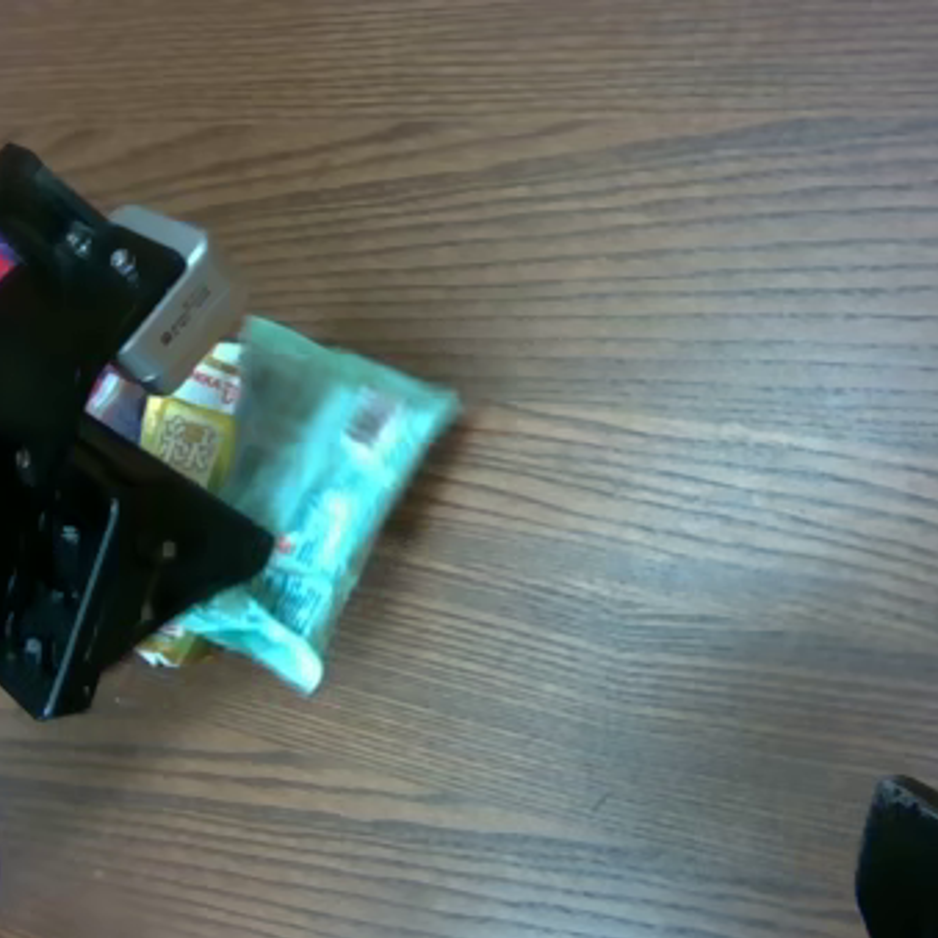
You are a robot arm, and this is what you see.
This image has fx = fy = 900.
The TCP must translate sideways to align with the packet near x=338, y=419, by 3 cm left.
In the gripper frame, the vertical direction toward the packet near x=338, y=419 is down.
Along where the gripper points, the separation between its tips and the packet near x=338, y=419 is 26 cm.
